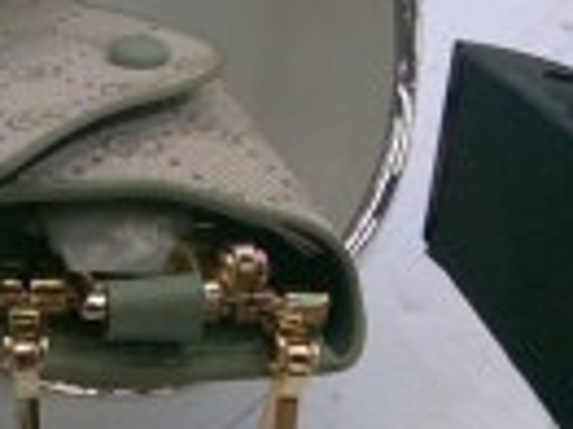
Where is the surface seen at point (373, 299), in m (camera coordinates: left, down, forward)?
(-0.019, 0.019, 0.236)

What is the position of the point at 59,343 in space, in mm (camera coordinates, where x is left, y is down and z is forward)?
(30, 17, 127)

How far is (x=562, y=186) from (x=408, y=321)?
0.144m

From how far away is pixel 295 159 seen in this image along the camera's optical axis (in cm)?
18.4

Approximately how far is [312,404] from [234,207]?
0.336ft

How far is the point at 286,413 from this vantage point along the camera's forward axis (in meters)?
0.135

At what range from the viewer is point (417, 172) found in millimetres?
255

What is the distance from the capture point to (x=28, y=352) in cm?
12.2

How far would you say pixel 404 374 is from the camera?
229 millimetres

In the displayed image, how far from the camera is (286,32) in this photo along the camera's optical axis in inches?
7.63

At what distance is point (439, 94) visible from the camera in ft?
0.878

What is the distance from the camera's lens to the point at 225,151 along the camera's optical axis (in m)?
0.137

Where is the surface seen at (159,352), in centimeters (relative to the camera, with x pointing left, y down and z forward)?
(1.7, 1.8, 13.0)

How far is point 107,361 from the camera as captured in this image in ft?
0.421
